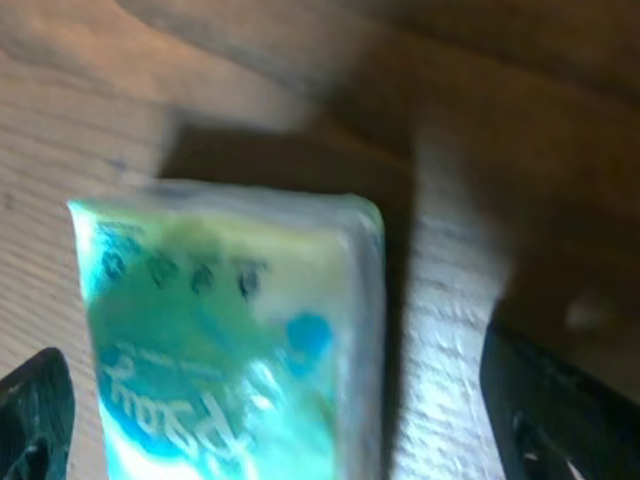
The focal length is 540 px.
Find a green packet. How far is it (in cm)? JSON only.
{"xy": [232, 290], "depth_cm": 8.2}
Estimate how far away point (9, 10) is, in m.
0.122
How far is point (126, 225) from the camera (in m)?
0.088
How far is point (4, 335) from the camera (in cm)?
15.1
